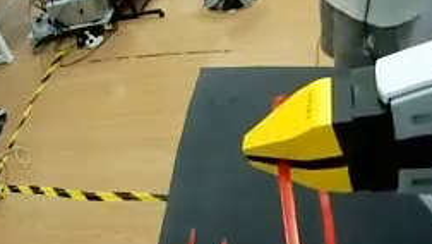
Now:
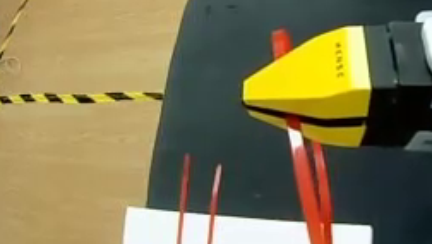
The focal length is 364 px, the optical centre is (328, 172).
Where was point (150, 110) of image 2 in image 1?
[156, 211]
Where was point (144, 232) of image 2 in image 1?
out of view
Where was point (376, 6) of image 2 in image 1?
hidden
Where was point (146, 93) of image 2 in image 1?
[153, 194]
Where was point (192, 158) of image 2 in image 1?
[198, 234]
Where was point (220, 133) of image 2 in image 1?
[224, 215]
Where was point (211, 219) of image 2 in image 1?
out of view
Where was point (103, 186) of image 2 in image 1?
out of view
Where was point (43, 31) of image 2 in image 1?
[53, 126]
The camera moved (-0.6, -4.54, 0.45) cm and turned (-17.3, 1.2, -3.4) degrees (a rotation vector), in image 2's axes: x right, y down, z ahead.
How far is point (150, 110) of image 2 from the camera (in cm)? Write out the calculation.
In image 1: (156, 211)
Lens distortion: too large to triangulate
Depth by eye ≈ 130.6 cm
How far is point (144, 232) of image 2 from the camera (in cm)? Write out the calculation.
In image 1: out of view, so can't triangulate
Depth by eye ≈ 36.3 cm
